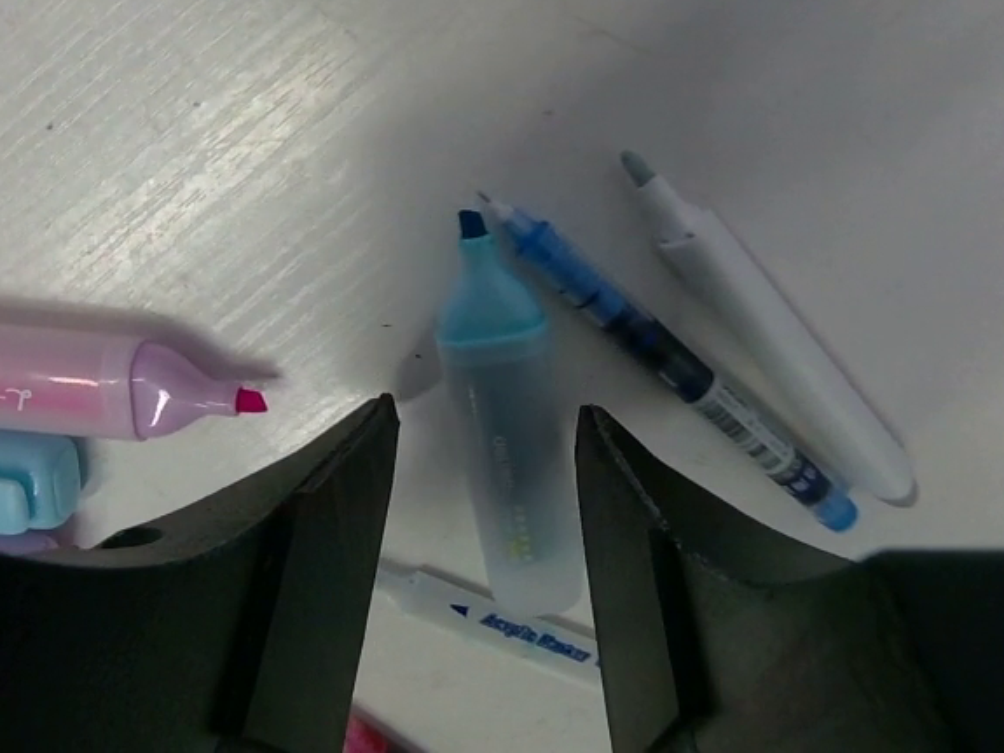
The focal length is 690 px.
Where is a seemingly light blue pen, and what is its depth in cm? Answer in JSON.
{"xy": [627, 324], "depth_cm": 14.4}
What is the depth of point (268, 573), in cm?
7.4
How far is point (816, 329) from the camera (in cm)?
15.3
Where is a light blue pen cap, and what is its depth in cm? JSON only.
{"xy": [18, 481], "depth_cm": 14.7}
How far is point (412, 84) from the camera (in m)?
0.128
